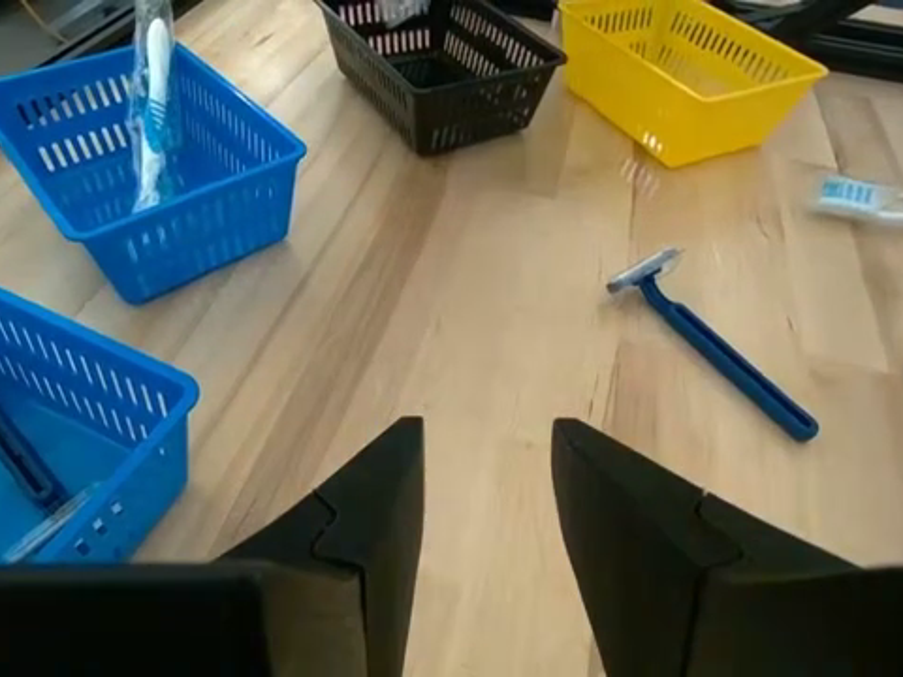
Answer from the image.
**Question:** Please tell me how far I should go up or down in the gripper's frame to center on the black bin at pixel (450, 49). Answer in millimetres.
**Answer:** 110 up

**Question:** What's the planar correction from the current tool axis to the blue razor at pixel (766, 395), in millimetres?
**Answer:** 138 right / 60 down

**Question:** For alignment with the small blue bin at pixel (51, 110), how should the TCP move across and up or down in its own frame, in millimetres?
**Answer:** 223 left / 63 up

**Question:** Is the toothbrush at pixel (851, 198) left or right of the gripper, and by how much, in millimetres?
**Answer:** 242 right

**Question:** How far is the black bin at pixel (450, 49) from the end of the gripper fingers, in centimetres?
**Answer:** 44.4

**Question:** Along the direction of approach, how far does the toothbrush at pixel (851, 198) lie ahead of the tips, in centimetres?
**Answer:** 28.1

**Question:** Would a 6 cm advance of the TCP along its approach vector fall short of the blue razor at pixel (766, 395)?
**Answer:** Yes

